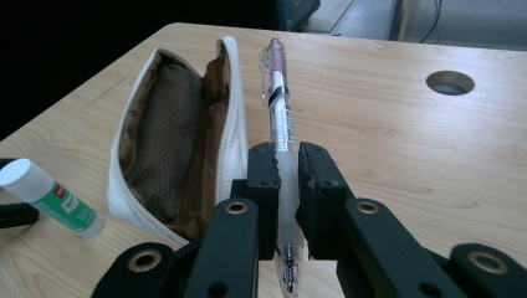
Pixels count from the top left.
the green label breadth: 1.0 inches
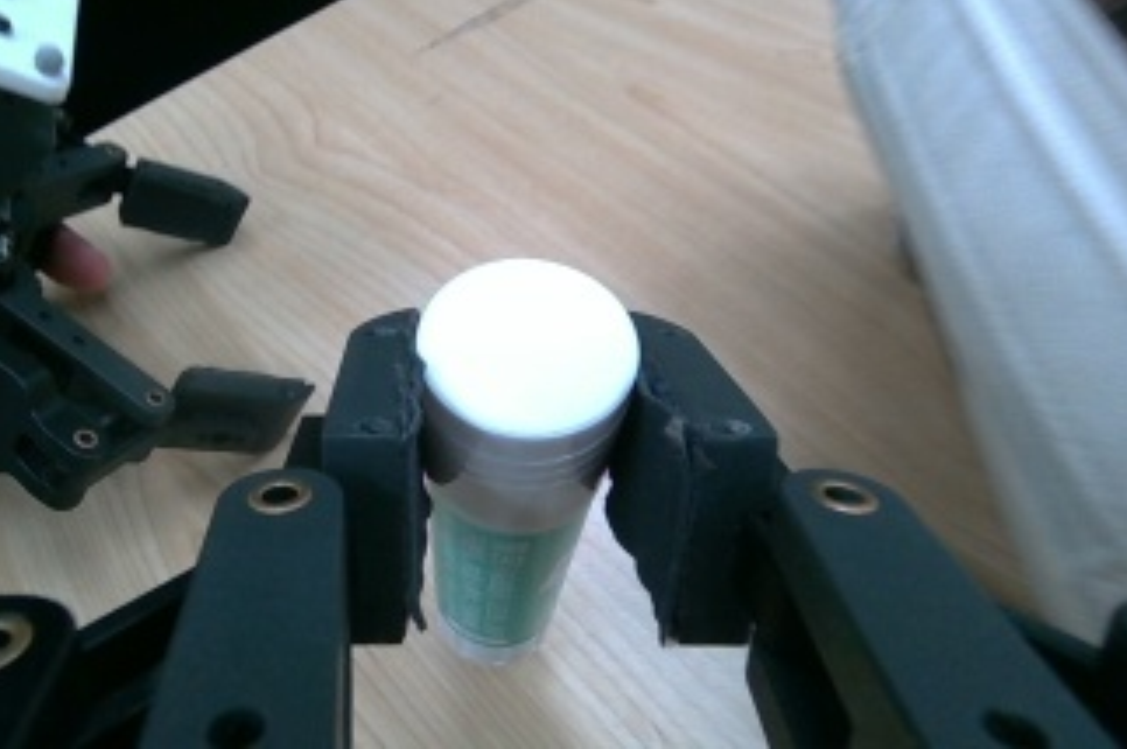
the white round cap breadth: 1.0 inches
